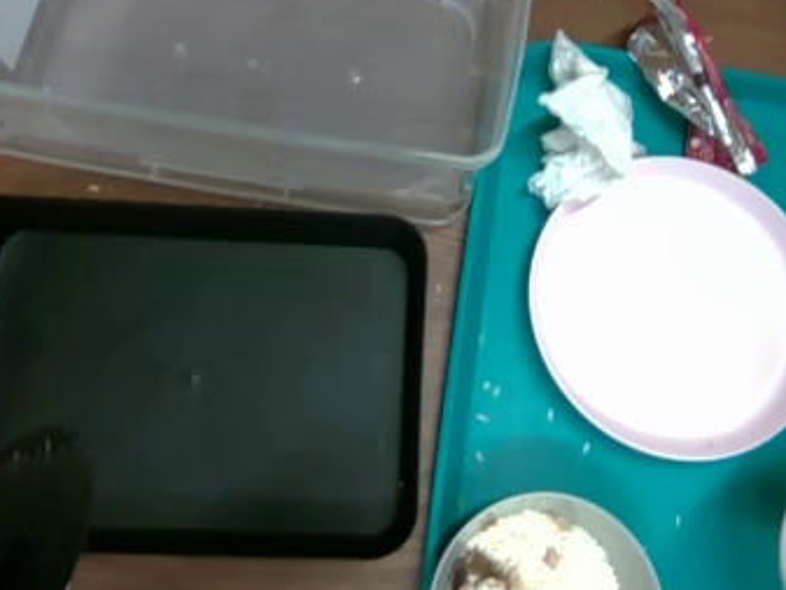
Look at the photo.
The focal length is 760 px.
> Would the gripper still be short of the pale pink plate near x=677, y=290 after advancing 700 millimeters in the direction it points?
No
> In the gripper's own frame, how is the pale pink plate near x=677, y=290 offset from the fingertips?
Right 141 millimeters; down 190 millimeters; forward 336 millimeters
